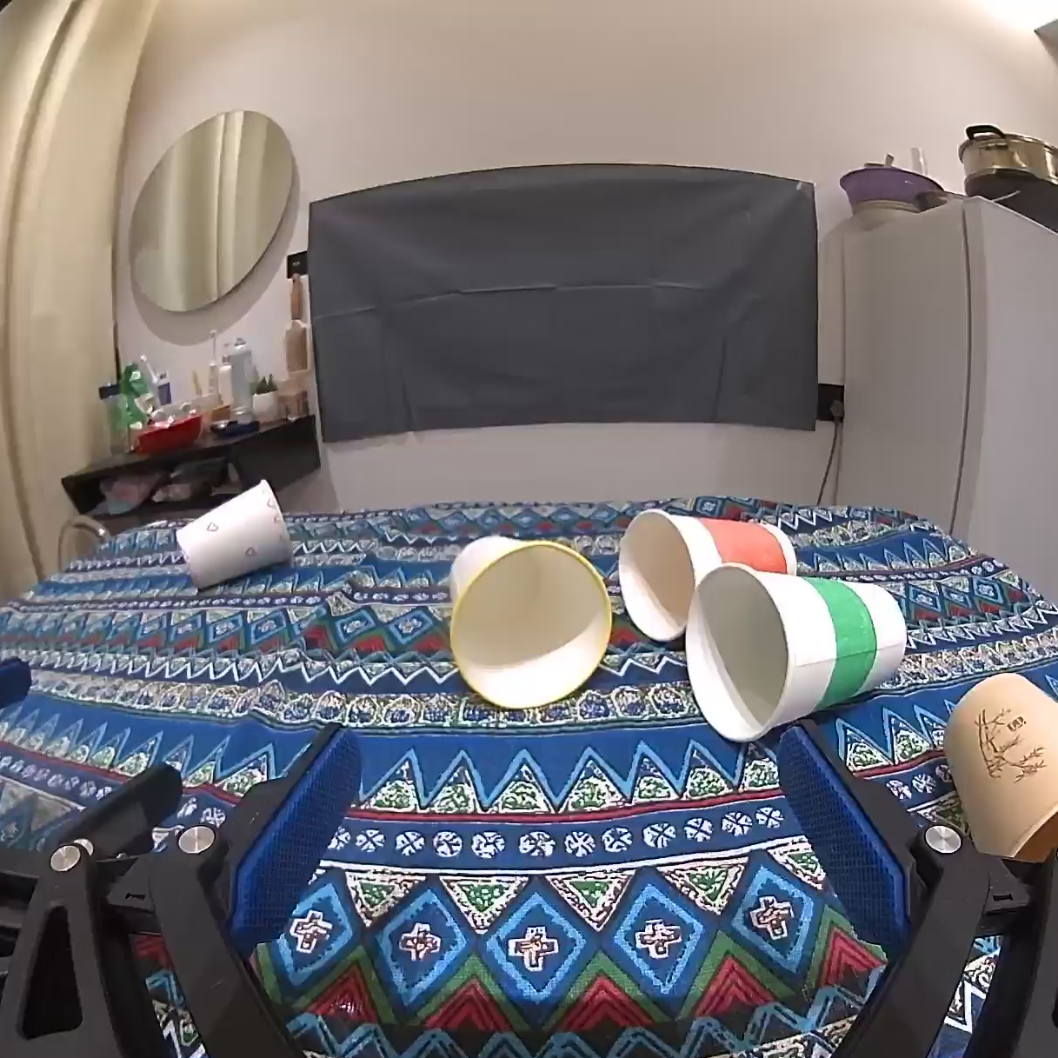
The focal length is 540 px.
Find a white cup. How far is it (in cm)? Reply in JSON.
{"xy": [532, 614], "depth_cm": 24.5}
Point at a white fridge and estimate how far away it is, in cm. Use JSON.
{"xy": [987, 339], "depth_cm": 55.1}
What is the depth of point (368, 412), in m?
1.13
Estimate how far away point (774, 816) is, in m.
0.17
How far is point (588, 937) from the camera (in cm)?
13.4
